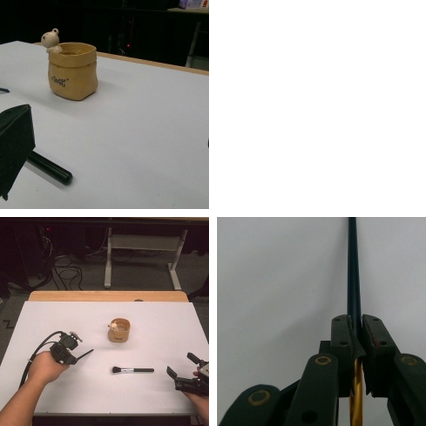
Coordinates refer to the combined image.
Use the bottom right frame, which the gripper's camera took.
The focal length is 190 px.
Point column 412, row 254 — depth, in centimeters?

13.5 cm

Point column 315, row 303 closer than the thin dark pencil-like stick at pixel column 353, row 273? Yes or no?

No

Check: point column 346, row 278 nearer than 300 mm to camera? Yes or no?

Yes

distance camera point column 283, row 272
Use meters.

0.141 m

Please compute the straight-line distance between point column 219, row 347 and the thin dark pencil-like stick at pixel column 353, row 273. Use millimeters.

109 mm

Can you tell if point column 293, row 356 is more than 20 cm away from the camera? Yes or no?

No

